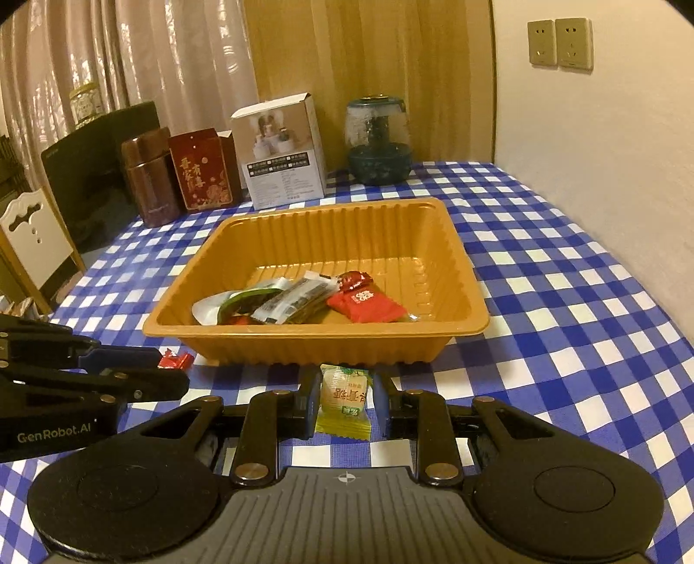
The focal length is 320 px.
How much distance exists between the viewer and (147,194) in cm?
53.3

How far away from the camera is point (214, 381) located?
0.271m

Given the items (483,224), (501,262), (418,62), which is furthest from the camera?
(418,62)

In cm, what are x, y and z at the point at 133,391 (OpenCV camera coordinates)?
(-10.4, 4.4, 12.9)

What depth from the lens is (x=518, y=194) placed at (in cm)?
51.2

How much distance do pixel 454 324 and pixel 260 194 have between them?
0.465 metres

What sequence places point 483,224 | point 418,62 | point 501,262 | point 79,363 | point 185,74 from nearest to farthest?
point 79,363 < point 501,262 < point 483,224 < point 418,62 < point 185,74

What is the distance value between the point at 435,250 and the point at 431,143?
0.438 metres

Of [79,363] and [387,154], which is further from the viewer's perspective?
[387,154]

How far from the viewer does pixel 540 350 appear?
0.821 ft

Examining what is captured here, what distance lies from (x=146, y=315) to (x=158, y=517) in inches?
15.24

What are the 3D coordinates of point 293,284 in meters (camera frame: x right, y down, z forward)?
(-0.055, -0.016, 0.328)

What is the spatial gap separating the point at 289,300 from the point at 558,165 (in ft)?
1.606

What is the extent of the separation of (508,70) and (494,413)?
70.2cm

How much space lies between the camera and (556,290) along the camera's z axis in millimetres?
307

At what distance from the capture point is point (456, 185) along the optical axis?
55.4cm

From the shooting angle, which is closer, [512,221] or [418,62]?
[512,221]

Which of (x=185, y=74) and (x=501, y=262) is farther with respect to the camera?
(x=185, y=74)

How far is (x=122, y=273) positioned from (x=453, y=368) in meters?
0.511

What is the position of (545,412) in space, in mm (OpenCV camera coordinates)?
(151, 86, 203)

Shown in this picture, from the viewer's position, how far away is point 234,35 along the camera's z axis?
100.2 cm

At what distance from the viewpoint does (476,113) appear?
58.9 centimetres

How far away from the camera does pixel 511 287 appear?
0.321m
